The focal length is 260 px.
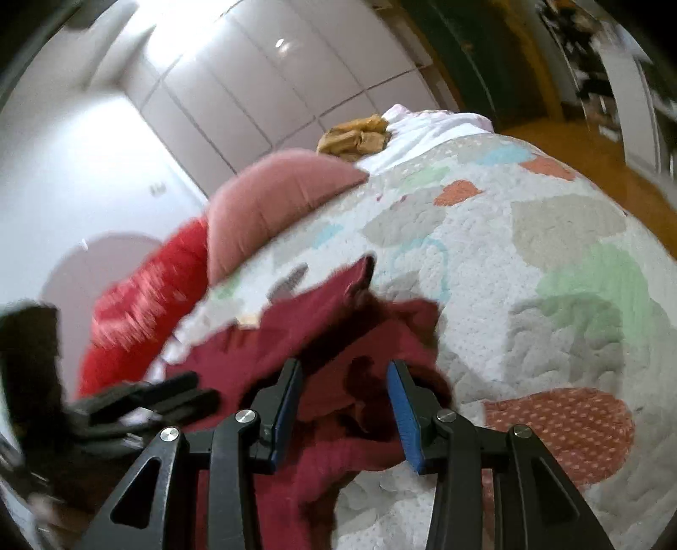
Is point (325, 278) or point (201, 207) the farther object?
point (201, 207)

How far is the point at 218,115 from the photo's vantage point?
156.3 cm

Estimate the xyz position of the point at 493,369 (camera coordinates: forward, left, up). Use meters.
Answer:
(0.132, -0.091, -0.041)

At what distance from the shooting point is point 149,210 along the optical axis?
153.3cm

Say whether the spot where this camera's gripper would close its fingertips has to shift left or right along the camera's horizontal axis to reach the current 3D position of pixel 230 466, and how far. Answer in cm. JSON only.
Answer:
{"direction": "left", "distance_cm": 3.0}

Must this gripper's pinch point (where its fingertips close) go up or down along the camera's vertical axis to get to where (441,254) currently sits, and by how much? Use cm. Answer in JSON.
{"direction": "up", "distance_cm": 7.8}

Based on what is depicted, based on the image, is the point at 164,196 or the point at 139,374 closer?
the point at 139,374

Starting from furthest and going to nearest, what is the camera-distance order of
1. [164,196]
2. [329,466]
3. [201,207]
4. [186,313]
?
1. [201,207]
2. [164,196]
3. [186,313]
4. [329,466]

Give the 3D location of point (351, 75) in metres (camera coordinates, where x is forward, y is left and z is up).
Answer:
(1.339, -0.080, 1.587)

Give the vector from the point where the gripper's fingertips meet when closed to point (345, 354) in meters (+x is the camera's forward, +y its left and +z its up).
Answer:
(0.032, -0.003, 0.003)

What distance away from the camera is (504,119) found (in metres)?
1.678

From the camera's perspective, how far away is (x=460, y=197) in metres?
0.262

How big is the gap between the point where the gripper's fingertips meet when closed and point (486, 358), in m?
0.090

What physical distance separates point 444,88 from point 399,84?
2.360 feet

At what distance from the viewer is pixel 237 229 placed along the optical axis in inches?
19.80

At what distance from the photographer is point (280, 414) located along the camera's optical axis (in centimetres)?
8.2

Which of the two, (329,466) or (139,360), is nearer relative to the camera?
(329,466)

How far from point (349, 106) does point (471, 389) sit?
201.2 centimetres

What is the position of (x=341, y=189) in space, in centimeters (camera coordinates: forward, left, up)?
(51.7, -0.3, 23.3)

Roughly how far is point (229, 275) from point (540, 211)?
1.790ft

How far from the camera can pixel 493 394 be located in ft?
0.403

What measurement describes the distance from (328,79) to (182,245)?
5.333ft

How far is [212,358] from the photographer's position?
0.344 m

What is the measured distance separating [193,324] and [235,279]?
143 mm

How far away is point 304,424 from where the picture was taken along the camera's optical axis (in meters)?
0.155

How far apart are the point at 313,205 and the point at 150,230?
5.565 ft

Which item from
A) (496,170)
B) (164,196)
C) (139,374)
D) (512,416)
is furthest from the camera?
(164,196)
